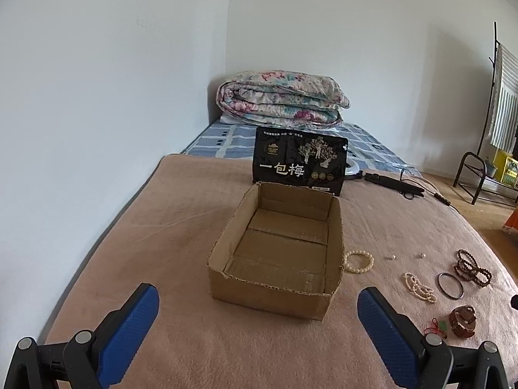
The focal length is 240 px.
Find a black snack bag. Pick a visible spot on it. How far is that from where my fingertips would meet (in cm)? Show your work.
Where the fingertips would meet: at (255, 281), depth ≈ 13.1 cm
Black snack bag: at (290, 157), depth ≈ 58.2 cm
Forward = object depth − fingertip depth = 58.2 − 13.1 = 45.1 cm
Right of the fingertips ≈ 8.7 cm
Down from the fingertips ≈ -18.5 cm
Straight-line distance = √(forward² + right² + down²) = √(45.1² + 8.7² + (-18.5)²) = 49.5 cm
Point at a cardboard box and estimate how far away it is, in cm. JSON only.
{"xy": [277, 256], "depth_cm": 39.7}
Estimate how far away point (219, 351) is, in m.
0.26
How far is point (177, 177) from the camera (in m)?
0.63
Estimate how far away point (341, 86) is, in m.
1.54
